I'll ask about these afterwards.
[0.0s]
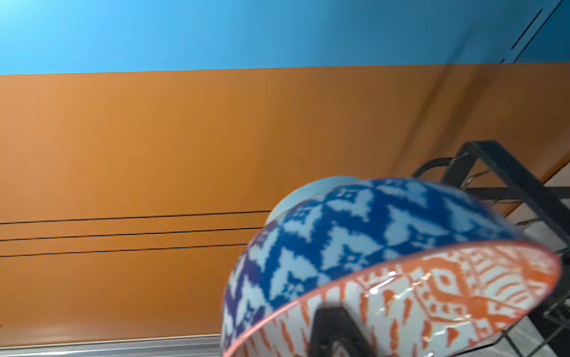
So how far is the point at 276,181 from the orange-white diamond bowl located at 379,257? ~359 mm
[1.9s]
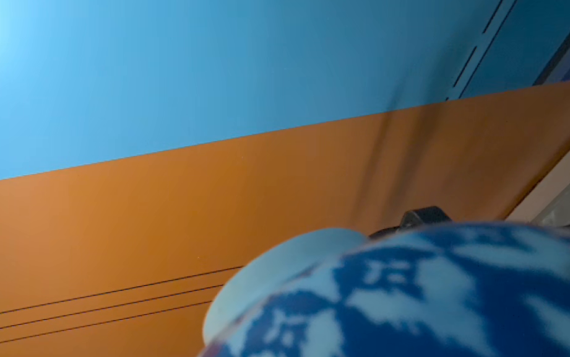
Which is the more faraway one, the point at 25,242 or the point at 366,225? the point at 366,225
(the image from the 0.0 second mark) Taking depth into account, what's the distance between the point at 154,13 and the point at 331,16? ~142 mm
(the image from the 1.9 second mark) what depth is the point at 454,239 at ~75 mm
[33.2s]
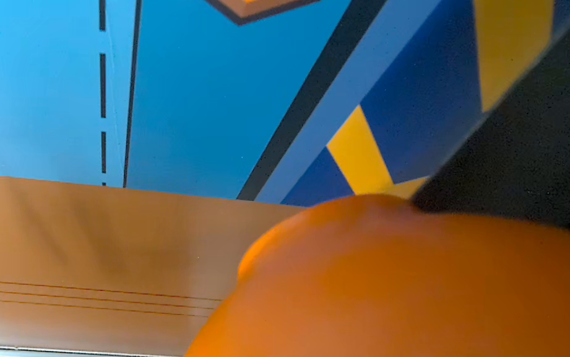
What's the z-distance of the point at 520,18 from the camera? ~160 mm
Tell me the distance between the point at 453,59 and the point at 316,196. ~96 mm
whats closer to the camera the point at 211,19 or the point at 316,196 the point at 211,19
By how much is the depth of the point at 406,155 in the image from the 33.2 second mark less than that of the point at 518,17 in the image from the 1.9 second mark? 159 mm
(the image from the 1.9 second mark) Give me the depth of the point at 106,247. ~392 mm
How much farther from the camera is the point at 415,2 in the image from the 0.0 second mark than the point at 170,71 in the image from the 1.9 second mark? 103 mm
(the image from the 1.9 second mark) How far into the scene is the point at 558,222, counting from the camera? ~536 mm
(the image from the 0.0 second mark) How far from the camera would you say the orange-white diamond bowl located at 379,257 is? ~156 mm
